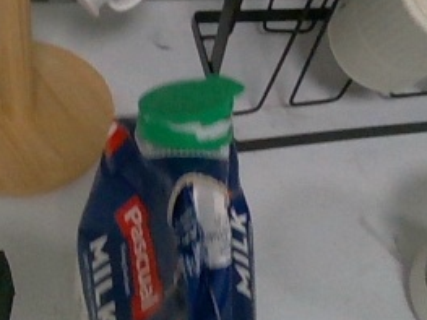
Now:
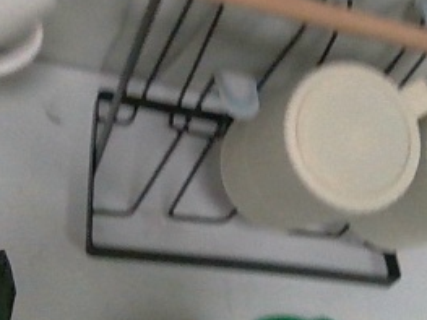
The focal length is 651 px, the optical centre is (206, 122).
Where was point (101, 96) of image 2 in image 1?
[199, 18]
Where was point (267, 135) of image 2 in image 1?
[380, 2]
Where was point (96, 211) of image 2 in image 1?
hidden
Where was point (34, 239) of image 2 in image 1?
hidden
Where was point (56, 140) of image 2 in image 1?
[171, 64]
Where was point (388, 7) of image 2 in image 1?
out of view
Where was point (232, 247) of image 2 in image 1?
[348, 120]
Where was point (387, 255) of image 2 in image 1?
out of view
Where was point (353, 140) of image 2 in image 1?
out of view
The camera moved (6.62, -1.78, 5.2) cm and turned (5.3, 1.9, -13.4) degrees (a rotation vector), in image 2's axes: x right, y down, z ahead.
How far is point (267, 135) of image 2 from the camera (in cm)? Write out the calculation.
Match in image 1: (380, 2)
Lens distortion: small
Without the rotation = (380, 2) rotated by (-5.3, -1.9, 13.4) degrees = (371, 104)
Parallax in x = 371 - 267 = 104 px
Pixels from centre = 371 - 206 = 165 px
Depth = (focal length * move right - pixels from centre * move ahead) / parallax = (651 * 6.62 - 165 * 5.2) / 104 = (4309.62 - 858) / 104 = 3451.62 / 104 = 33.2 cm
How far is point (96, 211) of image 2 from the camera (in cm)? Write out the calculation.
Match in image 1: hidden, so can't triangulate
Depth: about 41.5 cm
